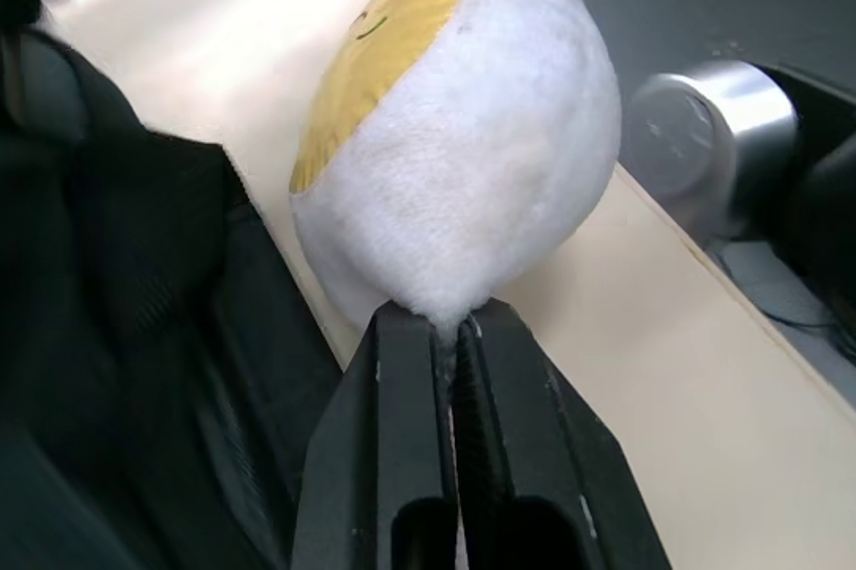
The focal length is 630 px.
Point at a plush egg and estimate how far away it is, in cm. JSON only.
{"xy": [469, 127], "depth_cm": 8.6}
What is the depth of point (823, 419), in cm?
13.1
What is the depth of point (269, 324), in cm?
13.5
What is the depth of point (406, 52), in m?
0.09
